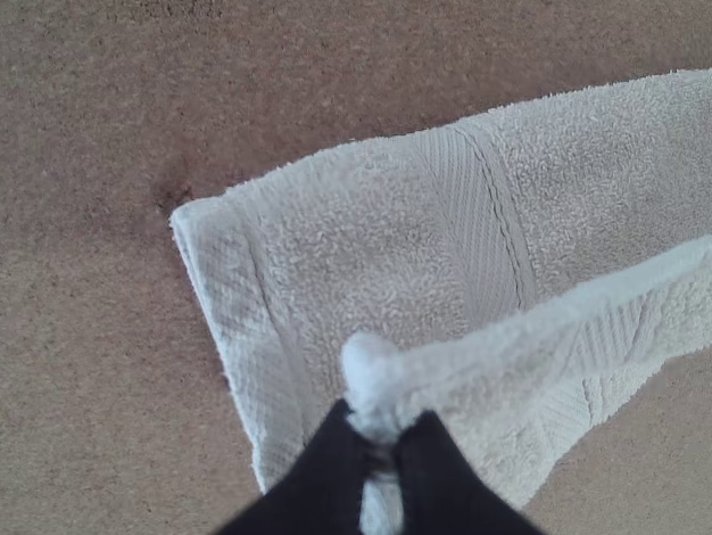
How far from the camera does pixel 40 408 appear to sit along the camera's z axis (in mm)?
182

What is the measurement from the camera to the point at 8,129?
0.167 metres

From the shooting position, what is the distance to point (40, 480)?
18.5 cm

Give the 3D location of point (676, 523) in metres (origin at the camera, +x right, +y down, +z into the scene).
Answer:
(0.159, 0.128, 0.253)

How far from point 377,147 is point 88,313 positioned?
0.103m

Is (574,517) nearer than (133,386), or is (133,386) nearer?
(133,386)

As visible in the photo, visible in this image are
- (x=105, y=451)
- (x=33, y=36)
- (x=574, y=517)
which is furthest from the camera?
(x=574, y=517)

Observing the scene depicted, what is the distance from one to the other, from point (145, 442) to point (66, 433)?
0.029 metres

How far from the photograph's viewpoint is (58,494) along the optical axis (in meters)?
0.187

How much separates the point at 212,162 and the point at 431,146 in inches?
2.60

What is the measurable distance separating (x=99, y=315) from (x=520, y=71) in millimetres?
161

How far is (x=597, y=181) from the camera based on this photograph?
16.9cm

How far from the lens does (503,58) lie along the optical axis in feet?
0.650

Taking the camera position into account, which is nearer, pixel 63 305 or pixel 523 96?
pixel 63 305

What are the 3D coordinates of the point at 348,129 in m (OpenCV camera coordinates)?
(-0.003, -0.043, 0.191)

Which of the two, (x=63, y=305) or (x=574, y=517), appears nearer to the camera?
(x=63, y=305)

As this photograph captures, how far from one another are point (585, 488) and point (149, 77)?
0.742 feet

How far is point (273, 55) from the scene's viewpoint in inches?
7.18

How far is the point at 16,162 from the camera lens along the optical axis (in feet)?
0.556

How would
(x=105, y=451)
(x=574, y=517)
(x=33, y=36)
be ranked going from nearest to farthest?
1. (x=33, y=36)
2. (x=105, y=451)
3. (x=574, y=517)

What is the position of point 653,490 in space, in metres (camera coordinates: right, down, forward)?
(0.136, 0.102, 0.243)

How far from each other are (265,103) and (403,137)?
0.043 meters

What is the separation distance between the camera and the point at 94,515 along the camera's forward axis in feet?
0.626
